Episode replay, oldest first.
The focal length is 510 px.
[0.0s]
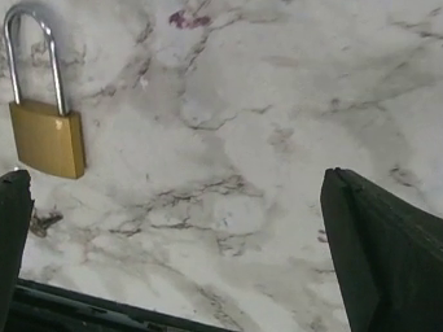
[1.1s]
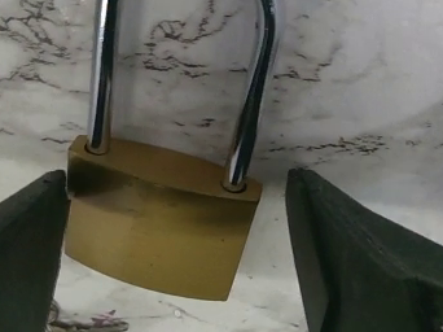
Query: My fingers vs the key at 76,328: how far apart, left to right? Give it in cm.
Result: My estimate is 4.6cm to the left.
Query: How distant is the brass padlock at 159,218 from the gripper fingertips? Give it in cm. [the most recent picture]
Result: It measures 1.2cm.
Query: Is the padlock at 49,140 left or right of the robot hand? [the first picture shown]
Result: Left.
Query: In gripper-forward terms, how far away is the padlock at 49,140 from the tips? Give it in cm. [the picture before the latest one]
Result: 12.5cm or so.
